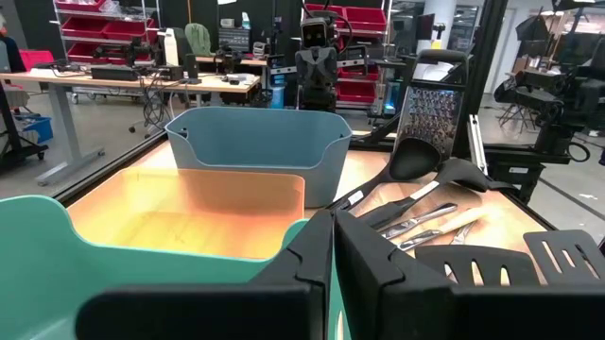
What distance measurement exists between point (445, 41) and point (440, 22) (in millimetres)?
259

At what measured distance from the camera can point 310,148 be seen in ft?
1.989

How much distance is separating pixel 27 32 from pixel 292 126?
6.298 m

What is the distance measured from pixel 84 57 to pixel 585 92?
5861mm

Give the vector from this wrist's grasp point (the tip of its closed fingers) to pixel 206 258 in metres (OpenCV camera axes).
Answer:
(-0.092, 0.052, 0.145)

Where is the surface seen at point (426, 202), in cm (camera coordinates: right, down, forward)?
(21.8, 5.3, 54.8)

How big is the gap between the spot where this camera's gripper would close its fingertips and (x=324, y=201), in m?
0.393

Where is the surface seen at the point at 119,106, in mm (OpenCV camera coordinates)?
(-2971, -1075, 4860)

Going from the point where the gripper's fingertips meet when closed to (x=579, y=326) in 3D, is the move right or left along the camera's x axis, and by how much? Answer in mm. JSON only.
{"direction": "right", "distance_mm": 22}

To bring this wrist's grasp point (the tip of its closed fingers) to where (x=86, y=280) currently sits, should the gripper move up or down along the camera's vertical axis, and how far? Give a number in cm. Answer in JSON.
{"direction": "down", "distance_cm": 7.7}

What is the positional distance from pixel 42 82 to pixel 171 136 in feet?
8.061

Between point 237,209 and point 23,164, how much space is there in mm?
3470

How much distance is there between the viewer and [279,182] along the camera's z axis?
457 millimetres

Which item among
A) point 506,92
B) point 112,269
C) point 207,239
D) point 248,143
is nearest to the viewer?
point 112,269

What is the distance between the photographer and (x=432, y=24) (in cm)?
410.3

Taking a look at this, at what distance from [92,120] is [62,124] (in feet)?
4.815

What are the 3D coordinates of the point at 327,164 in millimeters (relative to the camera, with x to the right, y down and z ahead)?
(34, -13, 460)

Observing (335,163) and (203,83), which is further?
(203,83)

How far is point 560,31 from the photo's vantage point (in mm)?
3783

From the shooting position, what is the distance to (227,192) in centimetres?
46.8

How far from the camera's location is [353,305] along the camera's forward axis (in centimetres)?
8.1

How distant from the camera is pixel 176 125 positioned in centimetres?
51.8

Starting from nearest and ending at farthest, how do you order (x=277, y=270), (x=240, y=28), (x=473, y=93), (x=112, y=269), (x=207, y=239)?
(x=277, y=270), (x=112, y=269), (x=207, y=239), (x=473, y=93), (x=240, y=28)

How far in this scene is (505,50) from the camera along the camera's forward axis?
461.0 centimetres

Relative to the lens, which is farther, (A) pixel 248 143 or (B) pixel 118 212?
(A) pixel 248 143

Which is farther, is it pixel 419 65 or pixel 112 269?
pixel 419 65

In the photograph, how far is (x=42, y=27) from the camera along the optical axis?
15.446ft
